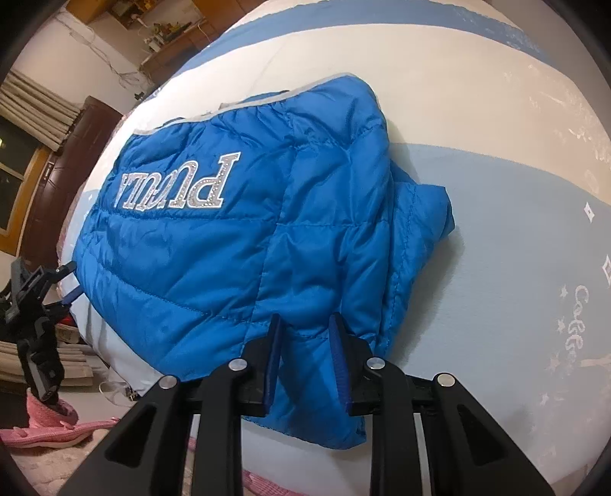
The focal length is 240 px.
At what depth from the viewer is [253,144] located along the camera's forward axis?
0.534 feet

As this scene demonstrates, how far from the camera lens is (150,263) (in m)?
0.155

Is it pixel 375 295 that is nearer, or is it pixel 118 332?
pixel 375 295

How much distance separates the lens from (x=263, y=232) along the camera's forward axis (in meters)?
0.137

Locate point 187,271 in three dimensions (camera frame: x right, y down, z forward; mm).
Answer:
(-80, 6, 145)

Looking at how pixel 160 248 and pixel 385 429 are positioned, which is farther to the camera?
pixel 160 248

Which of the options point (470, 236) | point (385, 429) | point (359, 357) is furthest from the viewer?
point (470, 236)

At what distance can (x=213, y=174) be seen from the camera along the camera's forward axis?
0.536ft

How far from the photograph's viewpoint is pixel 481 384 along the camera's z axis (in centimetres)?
10.7

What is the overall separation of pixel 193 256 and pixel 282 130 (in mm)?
113

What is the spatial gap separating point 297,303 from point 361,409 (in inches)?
2.61

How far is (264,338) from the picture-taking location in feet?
0.311

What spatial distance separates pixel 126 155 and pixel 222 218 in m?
0.273

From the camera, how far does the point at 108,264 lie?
0.187m

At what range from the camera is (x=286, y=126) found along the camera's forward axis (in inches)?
6.26

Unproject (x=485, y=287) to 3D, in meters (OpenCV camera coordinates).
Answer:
(0.123, 0.018, 0.125)

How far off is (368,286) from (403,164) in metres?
0.117
